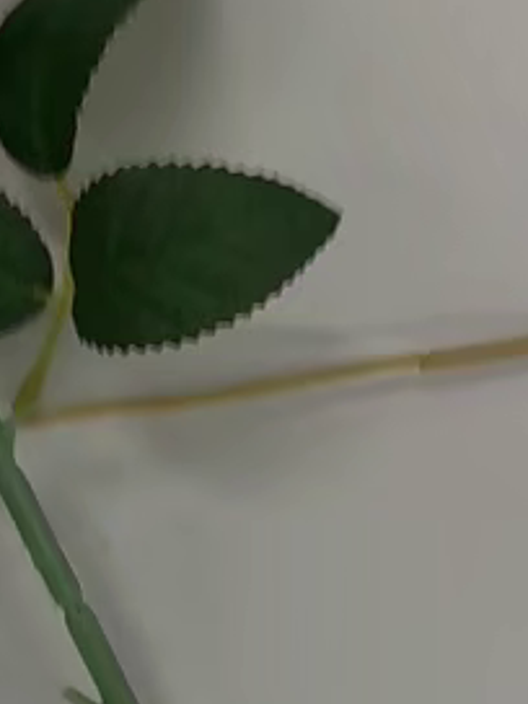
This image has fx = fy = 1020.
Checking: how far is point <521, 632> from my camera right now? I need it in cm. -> Around 21.6 cm.
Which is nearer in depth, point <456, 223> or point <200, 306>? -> It's point <200, 306>.
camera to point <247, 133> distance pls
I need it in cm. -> Maybe 21.9 cm.
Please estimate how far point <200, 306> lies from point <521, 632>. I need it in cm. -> Straight line: 10.4 cm.
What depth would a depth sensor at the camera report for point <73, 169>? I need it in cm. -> About 22.0 cm.
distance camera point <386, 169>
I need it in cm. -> About 21.9 cm from the camera.
